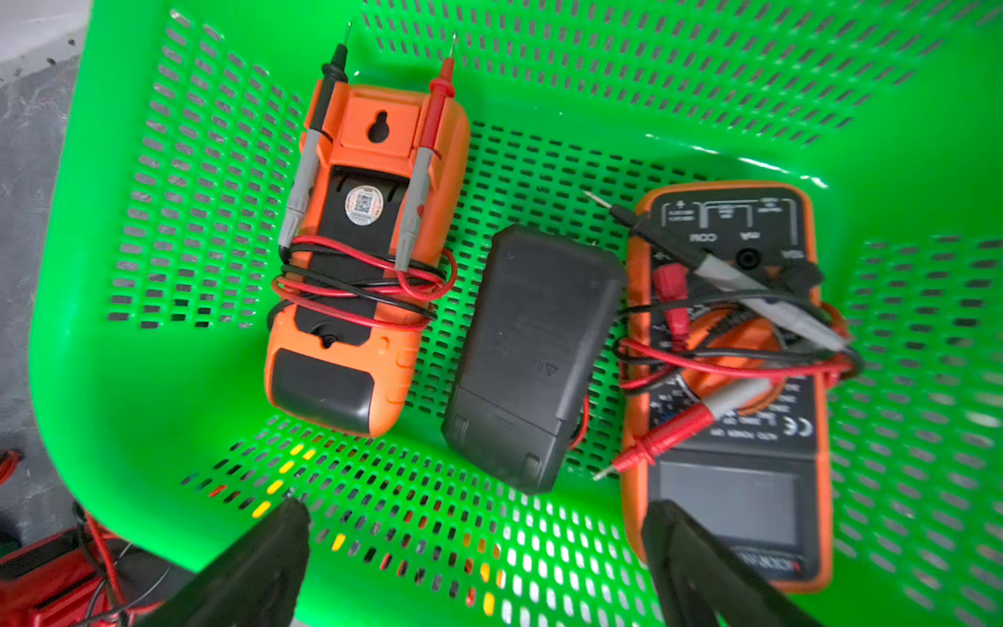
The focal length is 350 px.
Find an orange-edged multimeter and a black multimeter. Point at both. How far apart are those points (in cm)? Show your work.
Orange-edged multimeter: at (726, 381), depth: about 15.2 cm
Black multimeter: at (526, 352), depth: about 16.8 cm
Gap in the image plane: about 8.6 cm
Depth gap = 16.8 - 15.2 = 1.6 cm
Straight-line distance = sqrt(gap in the image plane^2 + depth gap^2) = sqrt(8.6^2 + 1.6^2) = 8.7 cm
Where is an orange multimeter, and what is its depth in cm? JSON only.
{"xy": [370, 259], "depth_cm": 16.6}
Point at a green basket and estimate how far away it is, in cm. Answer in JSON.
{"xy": [135, 381], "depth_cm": 15.9}
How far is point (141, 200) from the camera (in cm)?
15.1
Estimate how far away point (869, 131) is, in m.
0.158
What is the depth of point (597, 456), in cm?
20.8
